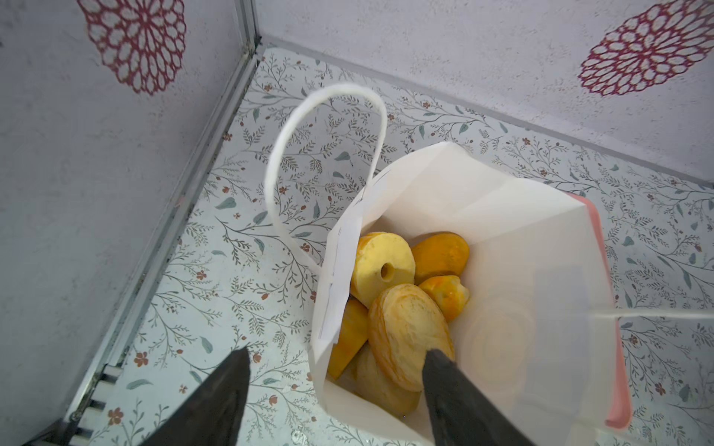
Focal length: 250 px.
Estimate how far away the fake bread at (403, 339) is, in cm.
25.0
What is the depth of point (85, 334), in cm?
35.3
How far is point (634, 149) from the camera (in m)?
0.60
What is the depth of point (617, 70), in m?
0.48
